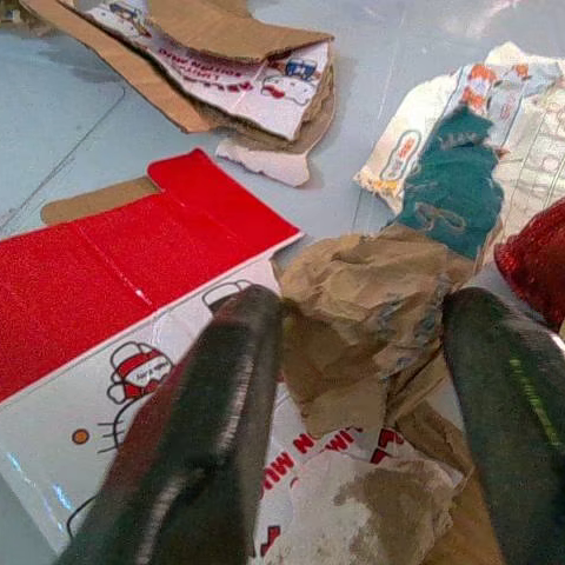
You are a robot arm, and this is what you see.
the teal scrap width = 2.2 cm
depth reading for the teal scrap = 11.1 cm
